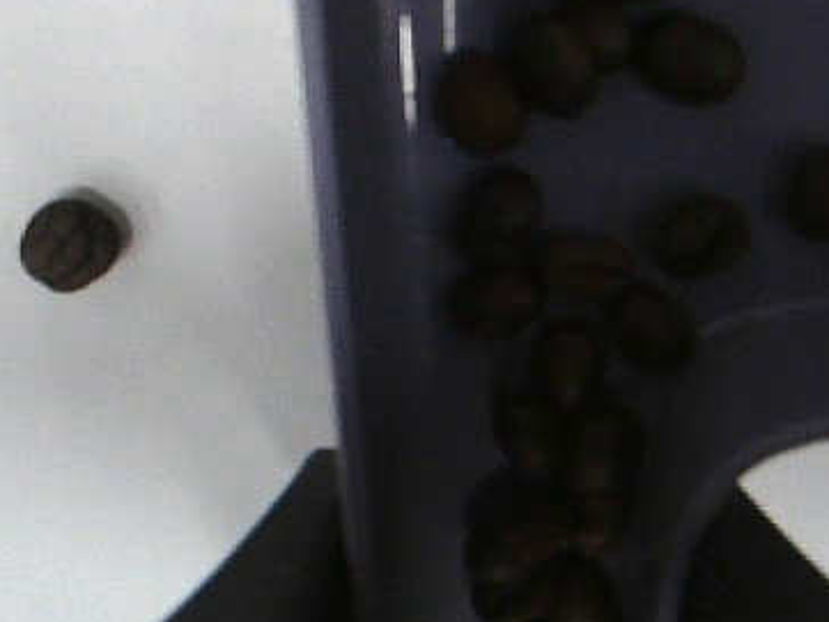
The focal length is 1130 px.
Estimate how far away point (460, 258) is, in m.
0.118
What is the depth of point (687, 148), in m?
0.114
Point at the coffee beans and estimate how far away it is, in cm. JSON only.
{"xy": [559, 331], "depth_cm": 11.8}
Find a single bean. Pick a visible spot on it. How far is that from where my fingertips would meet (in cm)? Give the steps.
Where the fingertips would meet: pixel (507, 532), depth ~ 12.1 cm
Single bean: pixel (72, 242), depth ~ 12.0 cm
Forward = object depth - fingertip depth = 12.0 - 12.1 = -0.1 cm
Right of the fingertips ~ -4.6 cm
Down from the fingertips ~ -3.1 cm
Total distance = sqrt(forward**2 + right**2 + down**2) = sqrt((-0.1)**2 + (-4.6)**2 + (-3.1)**2) = 5.5 cm
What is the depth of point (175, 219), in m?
0.123
